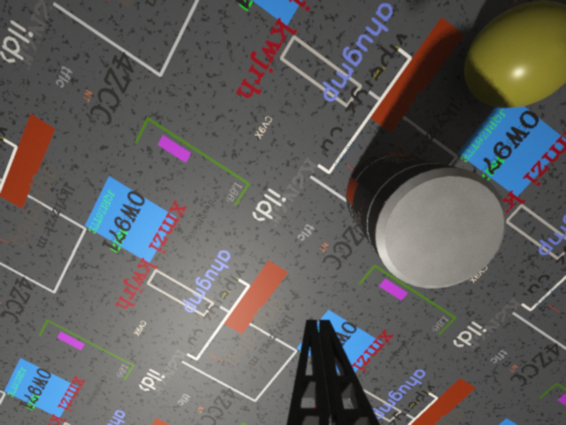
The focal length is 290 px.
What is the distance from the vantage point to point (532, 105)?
24.7 centimetres

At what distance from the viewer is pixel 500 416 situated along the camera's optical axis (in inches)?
13.38

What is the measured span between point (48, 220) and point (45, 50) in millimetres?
154

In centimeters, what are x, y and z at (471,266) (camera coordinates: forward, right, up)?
(17.1, 11.0, -3.2)

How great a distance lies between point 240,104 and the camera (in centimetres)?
25.5

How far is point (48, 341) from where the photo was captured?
0.331m

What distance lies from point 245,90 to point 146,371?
12.83 inches

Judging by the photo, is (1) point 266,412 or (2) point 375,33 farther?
(1) point 266,412

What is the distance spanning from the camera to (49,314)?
0.321 meters

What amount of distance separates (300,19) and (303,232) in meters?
0.181

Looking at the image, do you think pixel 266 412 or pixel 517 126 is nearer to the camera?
pixel 517 126

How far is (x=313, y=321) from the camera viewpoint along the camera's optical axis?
0.108m

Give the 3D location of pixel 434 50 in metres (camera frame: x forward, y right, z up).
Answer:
(0.239, 0.124, 0.132)

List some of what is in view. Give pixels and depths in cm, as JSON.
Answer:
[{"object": "ball", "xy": [519, 56], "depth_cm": 18.4}, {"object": "can", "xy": [426, 218], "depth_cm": 16.4}]

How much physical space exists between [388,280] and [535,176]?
16.0 cm

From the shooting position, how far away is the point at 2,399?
358mm

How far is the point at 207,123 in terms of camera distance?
260 millimetres

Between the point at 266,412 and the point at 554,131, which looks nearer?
the point at 554,131
